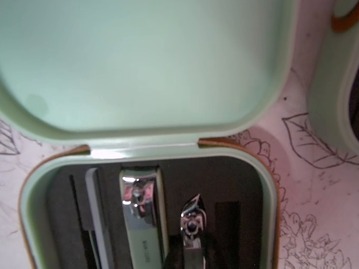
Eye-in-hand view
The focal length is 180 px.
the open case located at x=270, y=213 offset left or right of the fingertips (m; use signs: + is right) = +0.04
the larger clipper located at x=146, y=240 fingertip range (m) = 0.03
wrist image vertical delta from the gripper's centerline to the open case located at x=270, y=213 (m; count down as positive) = -0.02
